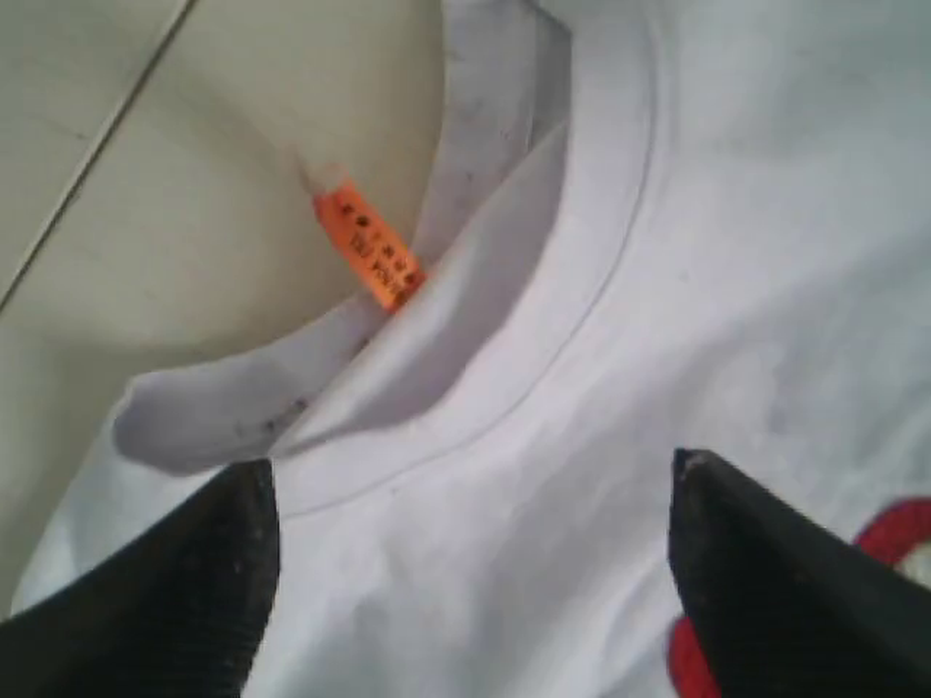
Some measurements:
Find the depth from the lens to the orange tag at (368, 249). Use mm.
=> 180 mm
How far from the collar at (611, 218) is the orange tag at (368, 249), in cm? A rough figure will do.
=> 6 cm
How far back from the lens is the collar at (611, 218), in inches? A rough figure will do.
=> 7 in
